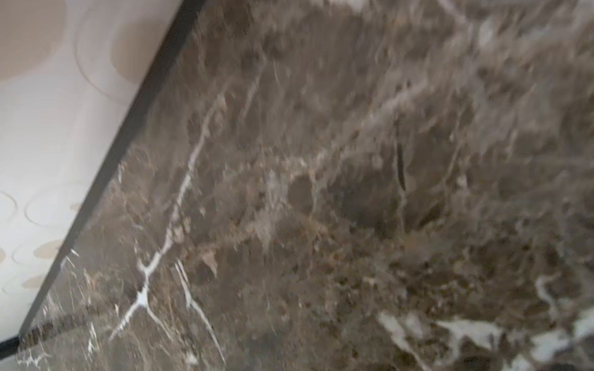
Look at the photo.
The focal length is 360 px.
<question>Tell me the distance from the viewpoint to point x=326, y=286. I need it in centimetres. Digits only.</question>
<answer>16.9</answer>
<question>Say how far point x=257, y=301 is from point x=573, y=30. I need it in centimetres. Digits only.</question>
<answer>16.8</answer>
<question>Point x=39, y=319: how much farther than point x=257, y=301, in centimetres? Digits only.</question>
<answer>29.7</answer>
<question>How much distance separates the camera from point x=233, y=351, in centimetres? Digits only.</question>
<answer>21.9</answer>
<question>am i right that point x=573, y=30 is further from camera than point x=1, y=11</question>
<answer>no</answer>
<question>depth from camera for point x=164, y=262
I need it in centimetres. Digits only.</question>
<answer>25.4</answer>
